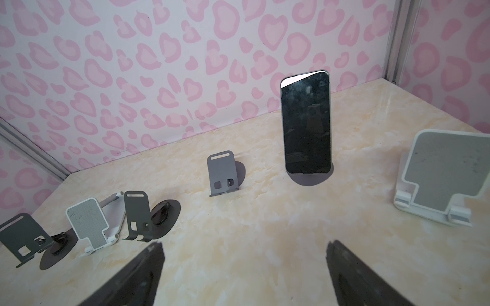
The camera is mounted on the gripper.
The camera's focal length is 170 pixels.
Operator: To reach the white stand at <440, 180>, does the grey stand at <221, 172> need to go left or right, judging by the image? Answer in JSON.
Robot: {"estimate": "right"}
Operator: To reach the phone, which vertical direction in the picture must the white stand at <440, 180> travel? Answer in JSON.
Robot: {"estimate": "up"}
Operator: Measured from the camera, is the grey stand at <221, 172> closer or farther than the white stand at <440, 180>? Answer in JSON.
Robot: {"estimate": "farther"}
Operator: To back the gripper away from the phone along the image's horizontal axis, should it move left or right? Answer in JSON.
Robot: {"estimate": "left"}
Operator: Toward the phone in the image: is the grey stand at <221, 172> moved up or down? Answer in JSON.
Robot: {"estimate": "up"}
